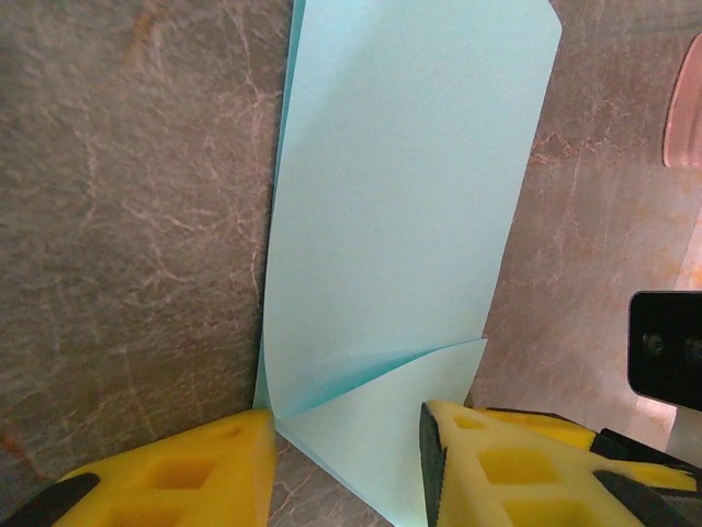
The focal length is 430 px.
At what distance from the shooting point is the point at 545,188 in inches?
6.76

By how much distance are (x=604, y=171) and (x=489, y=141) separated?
0.129 meters

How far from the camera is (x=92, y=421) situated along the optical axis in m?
0.067

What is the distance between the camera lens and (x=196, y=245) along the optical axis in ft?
0.237

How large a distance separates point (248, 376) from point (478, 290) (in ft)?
0.302

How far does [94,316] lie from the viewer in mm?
63

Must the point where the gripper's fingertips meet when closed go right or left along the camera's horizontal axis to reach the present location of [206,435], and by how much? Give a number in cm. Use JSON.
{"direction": "left", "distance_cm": 2.6}

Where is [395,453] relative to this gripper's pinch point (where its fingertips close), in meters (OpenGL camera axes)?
(0.014, -0.025, -0.041)

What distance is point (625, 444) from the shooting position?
0.160m

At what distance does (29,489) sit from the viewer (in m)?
0.063

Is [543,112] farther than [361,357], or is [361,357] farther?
[543,112]

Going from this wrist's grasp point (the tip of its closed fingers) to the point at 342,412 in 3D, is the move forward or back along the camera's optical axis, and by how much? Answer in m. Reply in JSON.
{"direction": "forward", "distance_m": 0.018}

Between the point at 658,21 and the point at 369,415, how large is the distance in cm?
25.3

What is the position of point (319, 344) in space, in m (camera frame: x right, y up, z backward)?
(-0.006, -0.018, -0.099)

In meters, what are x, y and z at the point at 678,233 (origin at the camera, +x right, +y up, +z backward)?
(0.358, 0.034, -0.460)

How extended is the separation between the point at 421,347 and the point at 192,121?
0.093 m

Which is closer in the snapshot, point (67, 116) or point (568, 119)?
point (67, 116)

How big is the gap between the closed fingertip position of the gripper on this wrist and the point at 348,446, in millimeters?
27

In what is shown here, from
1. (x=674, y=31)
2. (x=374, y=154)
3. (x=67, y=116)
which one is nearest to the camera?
(x=67, y=116)

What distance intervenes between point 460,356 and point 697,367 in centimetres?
8.7

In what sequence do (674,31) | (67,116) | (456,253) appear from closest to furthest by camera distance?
(67,116), (456,253), (674,31)

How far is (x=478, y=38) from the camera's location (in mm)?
113

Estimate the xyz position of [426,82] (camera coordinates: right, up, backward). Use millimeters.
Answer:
(19, 43, -102)

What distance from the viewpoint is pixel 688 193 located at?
1.451 ft

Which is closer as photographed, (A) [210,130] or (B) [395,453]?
(A) [210,130]

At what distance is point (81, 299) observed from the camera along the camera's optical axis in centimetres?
6.2

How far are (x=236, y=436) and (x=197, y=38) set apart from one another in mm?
65
